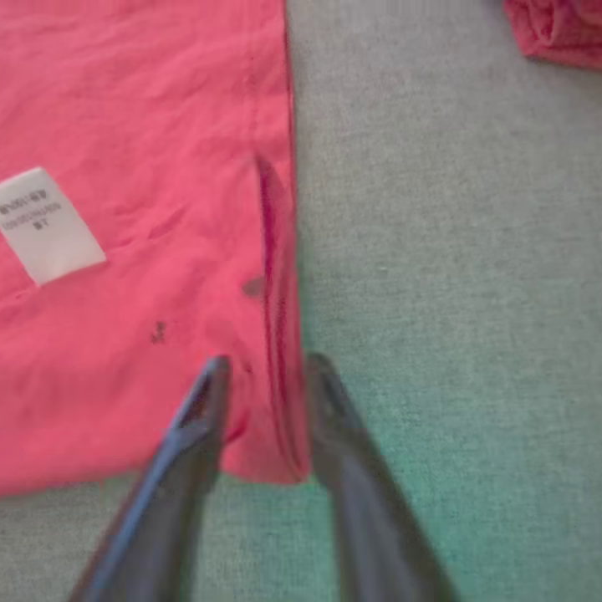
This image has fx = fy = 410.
Q: What does the white label measure across?
A) 4.2 cm
B) 2.4 cm
C) 7.5 cm
D) 13.3 cm
A: B)
